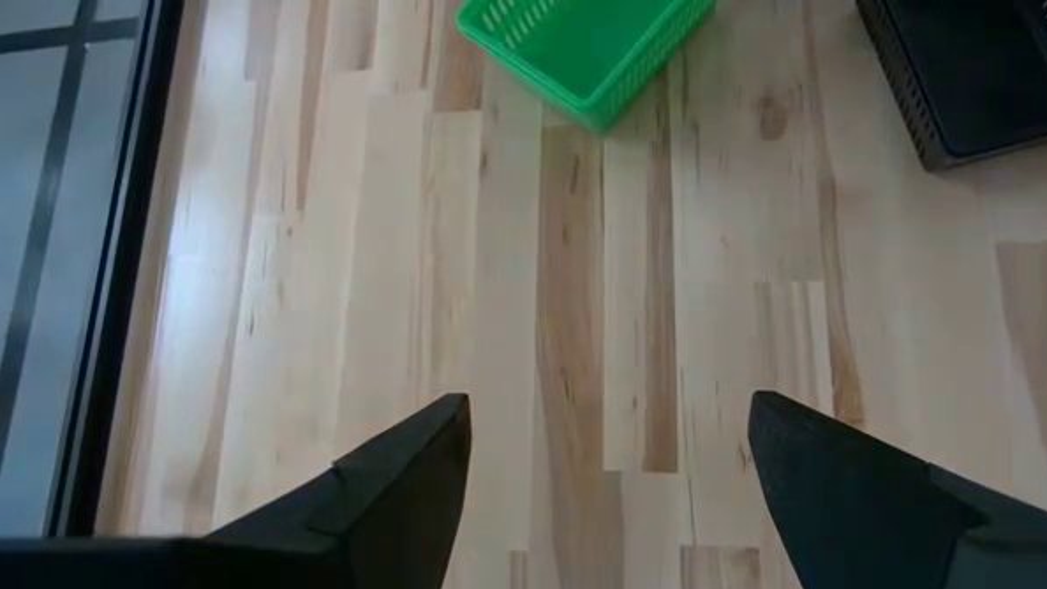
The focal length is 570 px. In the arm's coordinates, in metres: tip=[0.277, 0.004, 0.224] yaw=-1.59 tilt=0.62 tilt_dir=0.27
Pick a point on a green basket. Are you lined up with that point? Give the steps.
Green basket: at (587, 50)
Going straight down, the gripper lands at: (666, 450)
Offset right in the picture: about -0.042 m
Offset up in the picture: about 0.274 m
Picture right, in the arm's axes = (cos(yaw), sin(yaw)) = (cos(-1.59), sin(-1.59)) = (-0.019, -1.000)
Picture up, in the arm's axes = (-sin(yaw), cos(yaw)) = (1.000, -0.019)
Move = offset right * picture right + offset up * picture up = -0.042 * (-0.019, -1.000) + 0.274 * (1.000, -0.019) = (0.275, 0.037) m
New position = tip + move = (0.277, 0.004) + (0.275, 0.037) = (0.552, 0.041) m
Distance to move = sqrt(0.275^2 + 0.037^2) = 0.277 m
Lined up (within 0.02 m)? 0.277 >= 0.02, so no
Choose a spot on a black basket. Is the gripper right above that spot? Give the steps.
Black basket: at (1003, 67)
Going straight down, the gripper lands at: (666, 450)
Offset right in the picture: about 0.213 m
Offset up in the picture: about 0.224 m
Picture right, in the arm's axes = (cos(yaw), sin(yaw)) = (cos(-1.59), sin(-1.59)) = (-0.019, -1.000)
Picture up, in the arm's axes = (-sin(yaw), cos(yaw)) = (1.000, -0.019)
Move = offset right * picture right + offset up * picture up = 0.213 * (-0.019, -1.000) + 0.224 * (1.000, -0.019) = (0.220, -0.217) m
New position = tip + move = (0.277, 0.004) + (0.220, -0.217) = (0.497, -0.213) m
Distance to move = sqrt(0.220^2 + (-0.217)^2) = 0.309 m
Lined up (within 0.02 m)? 0.309 >= 0.02, so no
